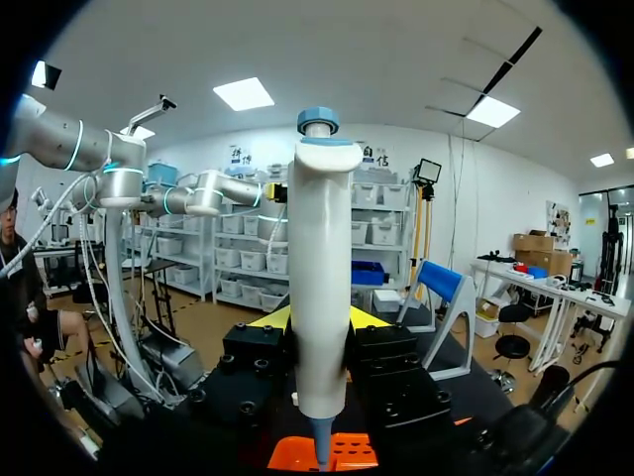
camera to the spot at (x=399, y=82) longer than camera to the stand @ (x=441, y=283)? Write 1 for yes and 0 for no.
1
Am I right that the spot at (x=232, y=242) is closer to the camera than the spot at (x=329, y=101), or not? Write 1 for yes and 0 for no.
0
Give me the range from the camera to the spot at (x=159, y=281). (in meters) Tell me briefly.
The spot at (x=159, y=281) is at a depth of 2.66 m.
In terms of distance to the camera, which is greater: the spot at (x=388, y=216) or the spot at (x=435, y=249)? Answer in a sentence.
Of the spot at (x=388, y=216) and the spot at (x=435, y=249), the one farther from the camera is the spot at (x=435, y=249).
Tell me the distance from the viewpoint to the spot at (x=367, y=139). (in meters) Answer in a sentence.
From the lens, the spot at (x=367, y=139) is about 2.67 m away.
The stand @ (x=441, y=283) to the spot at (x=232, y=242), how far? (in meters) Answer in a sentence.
distance from the stand @ (x=441, y=283) to the spot at (x=232, y=242) is roughly 2.87 m
